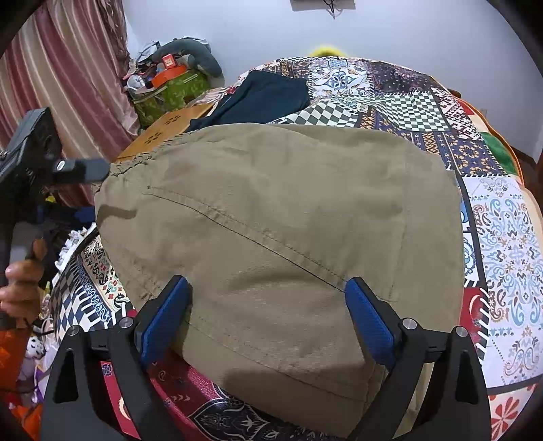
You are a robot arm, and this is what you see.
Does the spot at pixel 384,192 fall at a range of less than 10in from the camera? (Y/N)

Y

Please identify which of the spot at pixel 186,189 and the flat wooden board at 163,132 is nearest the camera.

spot at pixel 186,189

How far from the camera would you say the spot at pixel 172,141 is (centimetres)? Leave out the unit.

22.1

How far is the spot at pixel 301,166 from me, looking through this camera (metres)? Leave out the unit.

0.175

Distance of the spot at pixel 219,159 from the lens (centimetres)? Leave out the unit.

17.4

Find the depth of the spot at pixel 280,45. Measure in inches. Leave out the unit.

42.3

